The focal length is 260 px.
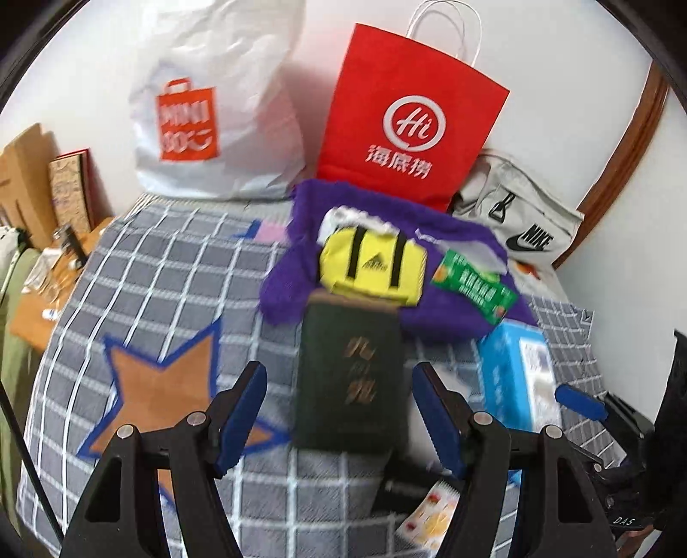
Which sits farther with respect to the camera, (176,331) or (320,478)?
(176,331)

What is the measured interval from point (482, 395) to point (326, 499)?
207 millimetres

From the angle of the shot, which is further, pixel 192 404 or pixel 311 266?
pixel 311 266

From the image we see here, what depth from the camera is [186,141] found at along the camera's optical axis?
0.726 feet

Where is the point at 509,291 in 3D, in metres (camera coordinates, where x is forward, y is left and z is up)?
(0.314, -0.238, 0.010)

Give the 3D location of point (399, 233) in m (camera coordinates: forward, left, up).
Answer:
(0.277, -0.065, 0.070)

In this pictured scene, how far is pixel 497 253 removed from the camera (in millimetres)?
385

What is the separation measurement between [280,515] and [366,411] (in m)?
0.115

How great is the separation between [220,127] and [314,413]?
0.929 ft

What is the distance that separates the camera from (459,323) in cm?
26.8

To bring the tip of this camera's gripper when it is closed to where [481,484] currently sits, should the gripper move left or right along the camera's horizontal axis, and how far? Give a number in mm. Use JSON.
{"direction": "right", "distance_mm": 36}

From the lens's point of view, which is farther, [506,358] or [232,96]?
[506,358]

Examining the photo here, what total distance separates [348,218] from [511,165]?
1.035ft

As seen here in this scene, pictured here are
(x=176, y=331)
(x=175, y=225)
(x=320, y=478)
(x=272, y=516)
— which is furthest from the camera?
(x=175, y=225)

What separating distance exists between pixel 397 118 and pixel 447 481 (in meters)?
0.428

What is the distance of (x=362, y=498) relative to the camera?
0.174 meters

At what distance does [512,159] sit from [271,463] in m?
0.528

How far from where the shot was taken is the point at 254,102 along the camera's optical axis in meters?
0.201

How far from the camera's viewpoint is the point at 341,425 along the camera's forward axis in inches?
6.03

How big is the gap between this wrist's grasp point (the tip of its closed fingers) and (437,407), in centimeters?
5.8

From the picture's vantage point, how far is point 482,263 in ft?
1.131

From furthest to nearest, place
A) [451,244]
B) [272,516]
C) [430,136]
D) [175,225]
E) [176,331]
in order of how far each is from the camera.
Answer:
[451,244] > [430,136] > [175,225] > [176,331] > [272,516]

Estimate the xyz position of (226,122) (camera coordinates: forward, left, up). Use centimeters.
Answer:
(21.2, 11.8, 18.3)

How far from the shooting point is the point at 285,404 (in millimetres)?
206

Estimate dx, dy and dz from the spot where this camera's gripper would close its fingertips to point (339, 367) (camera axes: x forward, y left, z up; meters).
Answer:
(0.046, 0.000, -0.012)

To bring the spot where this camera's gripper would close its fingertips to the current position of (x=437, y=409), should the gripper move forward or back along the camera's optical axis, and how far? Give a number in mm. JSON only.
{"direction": "back", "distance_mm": 46}

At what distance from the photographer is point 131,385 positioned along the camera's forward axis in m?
0.170
